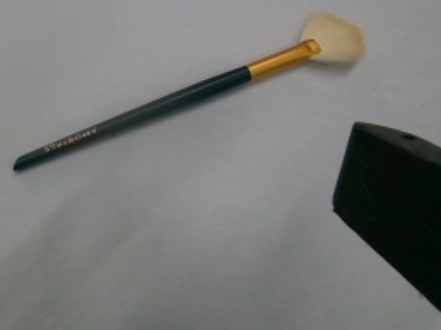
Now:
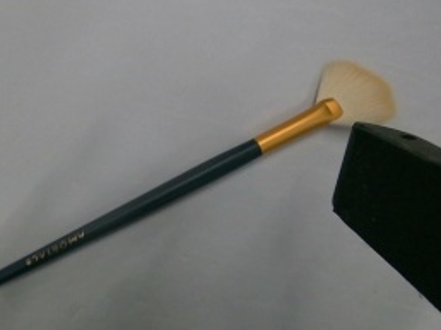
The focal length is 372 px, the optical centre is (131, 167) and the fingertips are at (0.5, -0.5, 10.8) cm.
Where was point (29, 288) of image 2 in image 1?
[47, 178]
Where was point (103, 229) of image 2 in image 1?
[112, 129]
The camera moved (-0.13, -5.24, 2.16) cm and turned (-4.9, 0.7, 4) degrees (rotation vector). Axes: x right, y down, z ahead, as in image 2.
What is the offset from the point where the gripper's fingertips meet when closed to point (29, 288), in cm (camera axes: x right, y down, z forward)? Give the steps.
Match in image 1: (47, 178)
Lens distortion: small
With the camera's turn undone = (47, 178) rotated by (4.9, -0.7, -4) degrees = (42, 152)
Parallax in y = 152 − 288 = -136 px
Pixels from centre = 152 − 167 = -15 px
Depth = (focal length × move down − pixels from centre × move ahead) / parallax = (372 × (-5.24) − (-15) × 2.16) / (-136) = (-1949.28 − (-32.4)) / (-136) = -1916.88 / (-136) = 14.1 cm
Right of the camera = (x − centre x) × depth / focal length = (29 − 131) × 14.1 / 372 = -3.9 cm
Down from the camera = (y − centre y) × depth / focal length = (288 − 167) × 14.1 / 372 = 4.6 cm
From the fingertips = (right, down, depth) − fingertips = (-3.9, 4.6, 14.1) − (0.5, -0.5, 10.8) = (-4.4, 5.1, 3.3) cm
Between the fingers? no
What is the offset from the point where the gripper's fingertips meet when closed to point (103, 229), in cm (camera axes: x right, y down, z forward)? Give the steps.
Match in image 1: (112, 129)
Lens distortion: small
With the camera's turn undone = (112, 129) rotated by (4.9, -0.7, -4) degrees = (103, 98)
Parallax in y = 98 − 229 = -131 px
Pixels from centre = 98 − 167 = -69 px
Depth = (focal length × move down − pixels from centre × move ahead) / parallax = (372 × (-5.24) − (-69) × 2.16) / (-131) = (-1949.28 − (-149.04)) / (-131) = -1800.24 / (-131) = 13.7 cm
Right of the camera = (x − centre x) × depth / focal length = (103 − 131) × 13.7 / 372 = -1.0 cm
Down from the camera = (y − centre y) × depth / focal length = (229 − 167) × 13.7 / 372 = 2.3 cm
From the fingertips = (right, down, depth) − fingertips = (-1.0, 2.3, 13.7) − (0.5, -0.5, 10.8) = (-1.5, 2.8, 2.9) cm
Between the fingers? no
